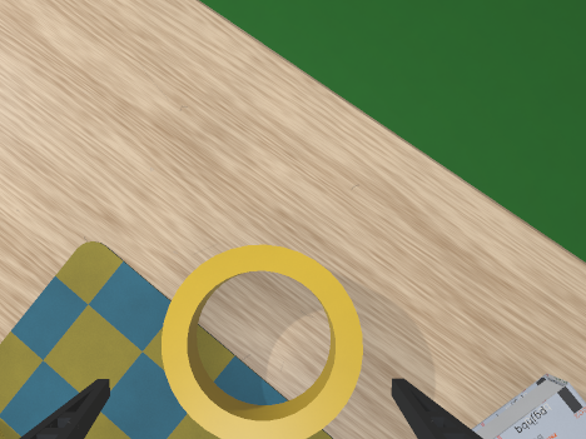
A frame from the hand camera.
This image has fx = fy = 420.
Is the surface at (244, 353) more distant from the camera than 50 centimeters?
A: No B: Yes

A

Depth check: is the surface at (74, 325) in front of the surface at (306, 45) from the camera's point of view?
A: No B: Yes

B

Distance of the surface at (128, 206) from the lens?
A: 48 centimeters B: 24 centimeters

B

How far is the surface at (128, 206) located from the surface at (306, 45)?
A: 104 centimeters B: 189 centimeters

A

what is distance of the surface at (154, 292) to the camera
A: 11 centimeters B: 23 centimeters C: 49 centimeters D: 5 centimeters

B

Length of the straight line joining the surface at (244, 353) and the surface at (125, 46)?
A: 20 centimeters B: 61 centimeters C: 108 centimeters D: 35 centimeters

A

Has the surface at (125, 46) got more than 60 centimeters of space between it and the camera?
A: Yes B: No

B

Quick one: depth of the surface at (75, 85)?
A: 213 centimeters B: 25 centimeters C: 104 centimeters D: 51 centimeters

B

